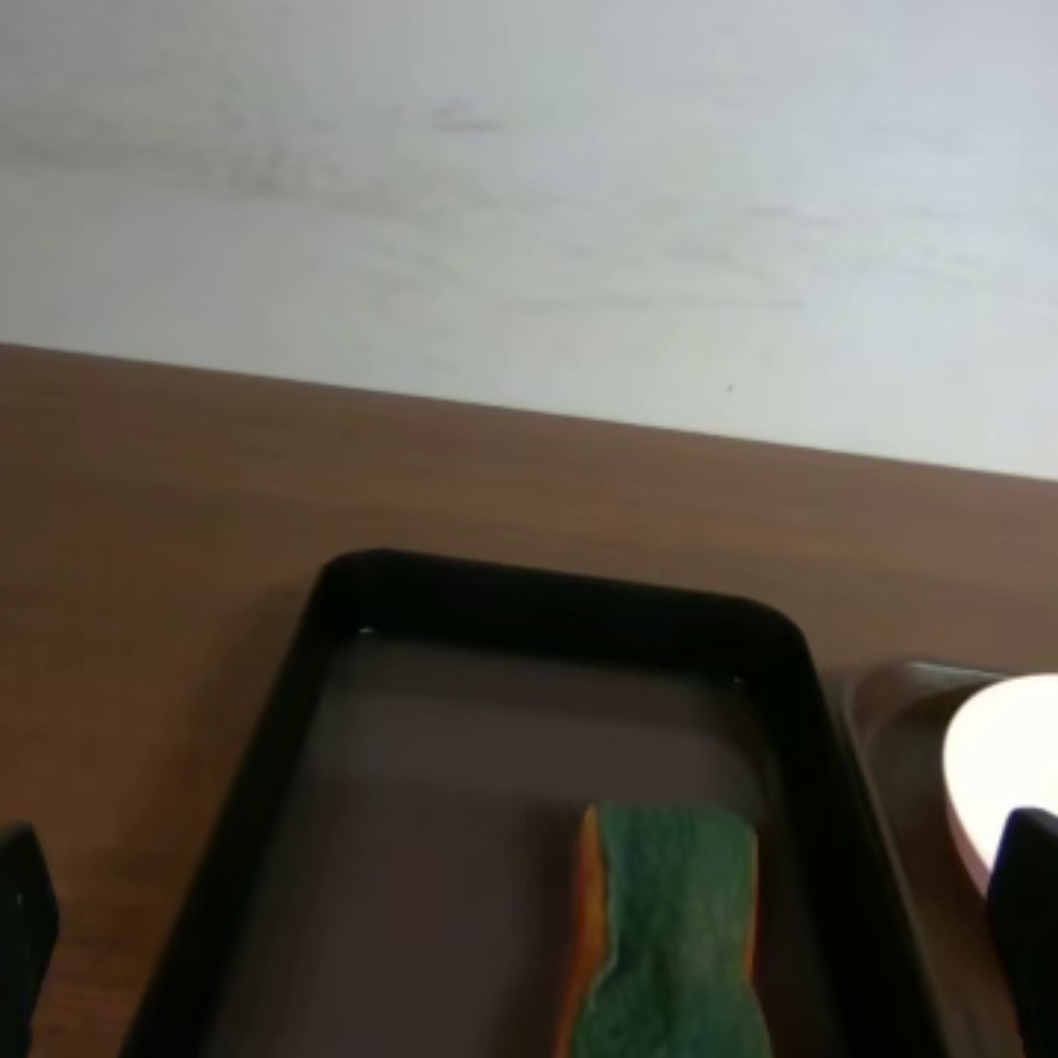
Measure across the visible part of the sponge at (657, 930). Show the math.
Physical size ≈ 4.9 cm
Endpoints: (577, 930), (753, 930)
Size in pixels = 753 − 577 = 176 px
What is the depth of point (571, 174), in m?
0.556
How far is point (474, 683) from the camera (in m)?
0.379
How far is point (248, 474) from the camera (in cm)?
50.3
